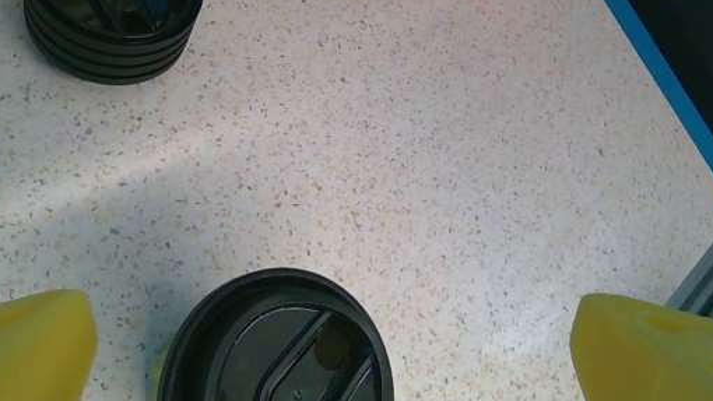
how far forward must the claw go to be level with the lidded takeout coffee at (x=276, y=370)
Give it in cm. 6 cm
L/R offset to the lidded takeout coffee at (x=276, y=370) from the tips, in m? Left by 0.02 m
